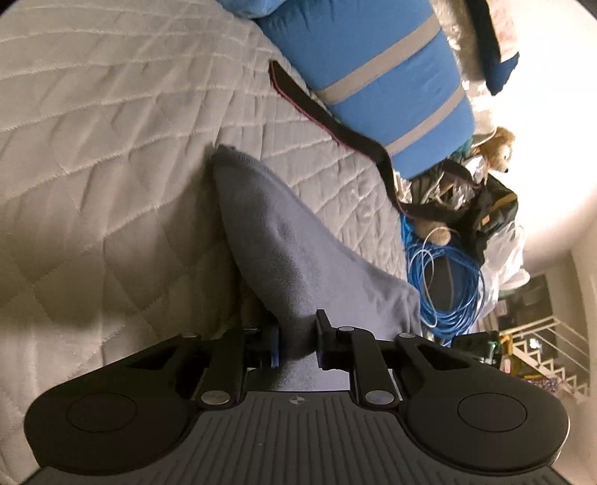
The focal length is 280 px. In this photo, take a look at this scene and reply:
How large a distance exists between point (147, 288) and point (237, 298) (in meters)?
0.071

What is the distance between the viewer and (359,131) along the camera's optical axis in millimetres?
548

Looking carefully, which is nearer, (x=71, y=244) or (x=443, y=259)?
(x=71, y=244)

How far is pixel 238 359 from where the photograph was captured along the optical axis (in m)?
0.077

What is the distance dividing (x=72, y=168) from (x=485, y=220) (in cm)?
132.7

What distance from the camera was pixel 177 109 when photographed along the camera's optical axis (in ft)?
0.591

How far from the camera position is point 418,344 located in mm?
86

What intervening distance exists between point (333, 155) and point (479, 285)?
2.074 feet

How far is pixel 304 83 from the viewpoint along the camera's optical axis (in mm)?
431

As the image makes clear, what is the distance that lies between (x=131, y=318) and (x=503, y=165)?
1.272m

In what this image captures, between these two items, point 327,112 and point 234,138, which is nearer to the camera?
point 234,138

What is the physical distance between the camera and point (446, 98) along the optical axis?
0.511 metres

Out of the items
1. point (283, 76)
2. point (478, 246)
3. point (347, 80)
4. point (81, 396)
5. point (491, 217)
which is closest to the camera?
point (81, 396)

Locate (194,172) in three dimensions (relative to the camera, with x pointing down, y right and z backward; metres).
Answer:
(-0.057, -0.075, -0.185)

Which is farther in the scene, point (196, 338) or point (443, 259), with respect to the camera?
point (443, 259)

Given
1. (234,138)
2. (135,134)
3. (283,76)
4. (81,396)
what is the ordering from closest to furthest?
(81,396) < (135,134) < (234,138) < (283,76)

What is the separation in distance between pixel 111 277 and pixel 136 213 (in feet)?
0.135

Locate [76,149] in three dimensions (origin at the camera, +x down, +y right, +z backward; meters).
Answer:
(-0.057, -0.124, -0.110)

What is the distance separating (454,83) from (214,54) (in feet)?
1.814

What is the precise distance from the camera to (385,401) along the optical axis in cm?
5.8

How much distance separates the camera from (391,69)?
0.427 metres

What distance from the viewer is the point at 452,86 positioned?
1.607 feet

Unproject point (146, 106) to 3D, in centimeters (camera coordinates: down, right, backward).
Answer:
(-10.2, -10.8, -15.6)
